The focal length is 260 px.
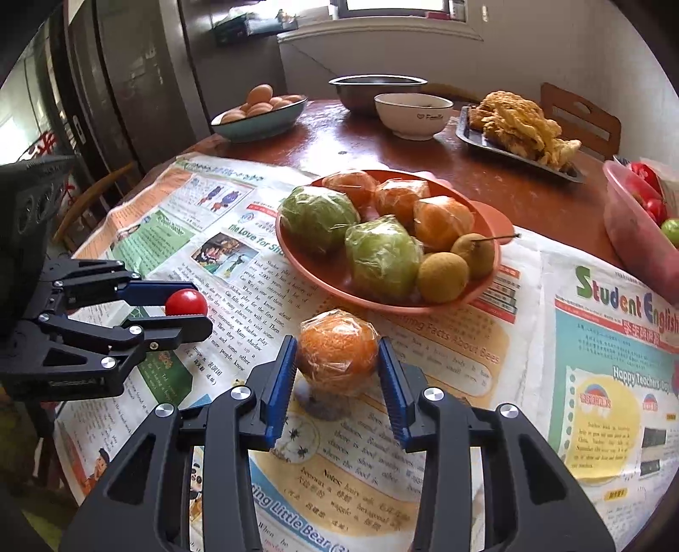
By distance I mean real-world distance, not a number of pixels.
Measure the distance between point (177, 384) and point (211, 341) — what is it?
3.8cm

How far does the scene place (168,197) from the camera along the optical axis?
296 millimetres

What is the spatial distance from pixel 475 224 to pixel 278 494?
205 millimetres

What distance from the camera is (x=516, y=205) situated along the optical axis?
21.3cm

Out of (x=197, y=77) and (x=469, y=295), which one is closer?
(x=469, y=295)

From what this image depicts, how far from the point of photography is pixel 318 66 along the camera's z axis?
2.947 feet

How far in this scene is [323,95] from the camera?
1004 mm

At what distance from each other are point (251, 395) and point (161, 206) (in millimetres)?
325

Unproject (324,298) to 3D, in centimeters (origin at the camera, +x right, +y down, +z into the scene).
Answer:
(-0.8, 1.1, 16.4)

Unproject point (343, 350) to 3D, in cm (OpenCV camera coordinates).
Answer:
(0.3, 2.8, 10.1)

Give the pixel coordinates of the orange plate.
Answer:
(335, 289)

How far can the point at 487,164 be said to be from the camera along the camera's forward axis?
0.885ft

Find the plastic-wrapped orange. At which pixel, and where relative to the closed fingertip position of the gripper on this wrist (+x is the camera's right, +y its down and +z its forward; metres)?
(338,351), offset (0.000, -0.008, -0.029)

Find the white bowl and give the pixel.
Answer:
[414,115]

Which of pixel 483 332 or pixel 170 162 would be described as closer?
pixel 483 332

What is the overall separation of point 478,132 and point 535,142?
125 millimetres

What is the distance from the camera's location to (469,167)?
26.5 cm

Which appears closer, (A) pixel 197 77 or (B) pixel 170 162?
(B) pixel 170 162

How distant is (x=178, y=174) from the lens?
340mm

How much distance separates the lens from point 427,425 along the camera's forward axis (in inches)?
2.71
